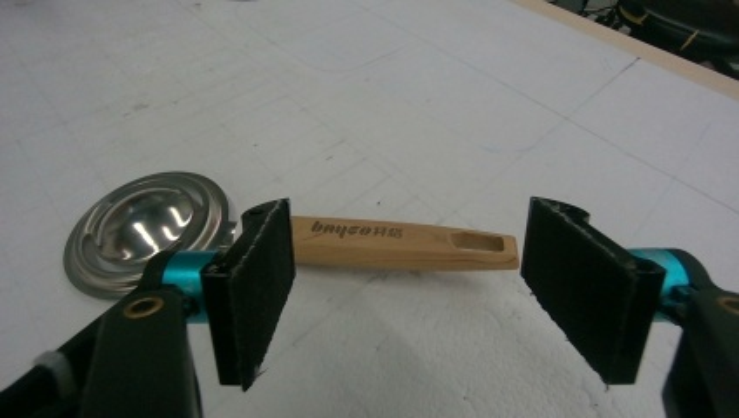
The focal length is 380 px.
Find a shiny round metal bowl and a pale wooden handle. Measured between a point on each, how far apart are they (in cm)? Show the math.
Shiny round metal bowl: at (162, 213), depth ≈ 18.0 cm
Pale wooden handle: at (352, 242), depth ≈ 15.8 cm
Difference across the image ≈ 9.3 cm
Depth difference = 18.0 - 15.8 = 2.2 cm
Straight-line distance = sqrt(difference across the image^2 + depth difference^2) = sqrt(9.3^2 + 2.2^2) = 9.6 cm
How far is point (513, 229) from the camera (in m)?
0.195
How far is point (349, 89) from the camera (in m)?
0.263
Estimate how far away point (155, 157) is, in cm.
21.1
